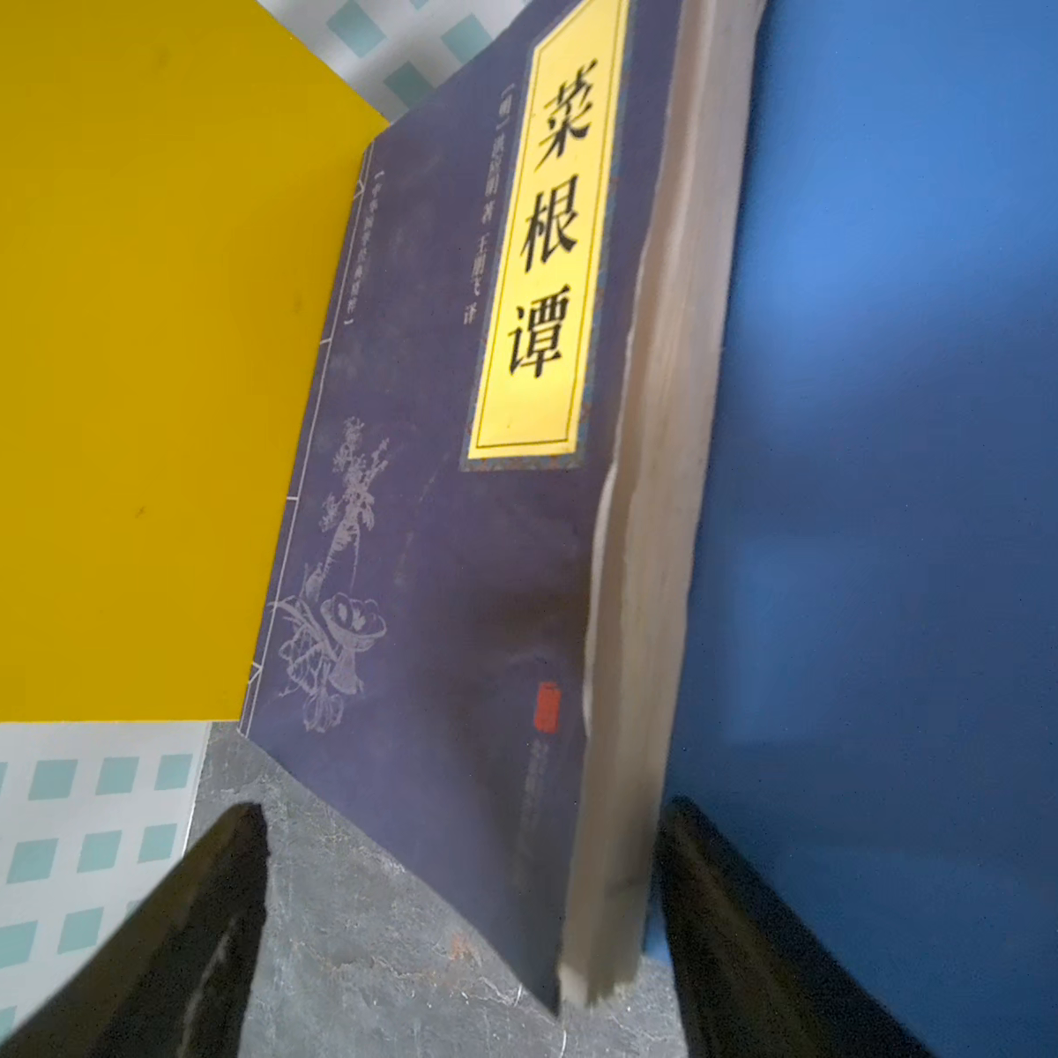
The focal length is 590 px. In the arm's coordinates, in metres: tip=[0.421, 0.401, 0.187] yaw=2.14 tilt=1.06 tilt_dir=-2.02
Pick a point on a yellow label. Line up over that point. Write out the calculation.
Yellow label: pixel (534, 410)
Going straight down, the gripper lands at: (506, 845)
Error right in the picture ≈ 0.012 m
Error up in the picture ≈ 0.074 m
Picture right, in the arm's axes = (cos(yaw), sin(yaw)) = (cos(2.14), sin(2.14)) = (-0.539, 0.842)
Picture up, in the arm's axes = (-sin(yaw), cos(yaw)) = (-0.842, -0.539)
Move = error right × picture right + error up × picture up = 0.012 × (-0.539, 0.842) + 0.074 × (-0.842, -0.539) = (-0.069, -0.030) m
New position = tip + move = (0.421, 0.401) + (-0.069, -0.030) = (0.352, 0.371) m
Length of the move = √((-0.069)² + (-0.030)²) = 0.075 m
Lined up already (within 0.02 m)? 0.075 ≥ 0.02, so no
